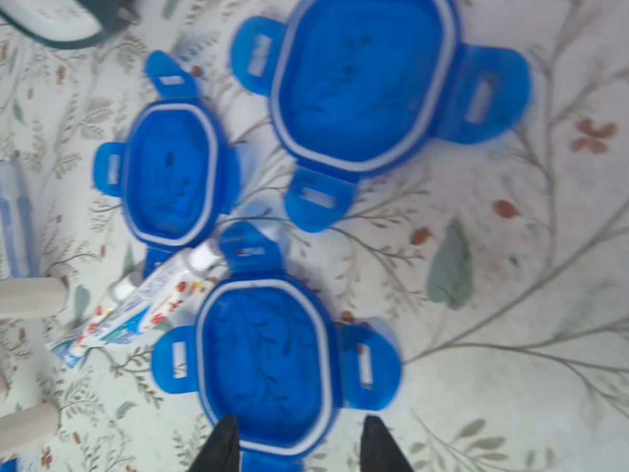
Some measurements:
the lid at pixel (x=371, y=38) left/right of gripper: right
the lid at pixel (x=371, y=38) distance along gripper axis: 114 mm
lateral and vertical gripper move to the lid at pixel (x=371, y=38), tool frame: 31 mm right, then 93 mm up
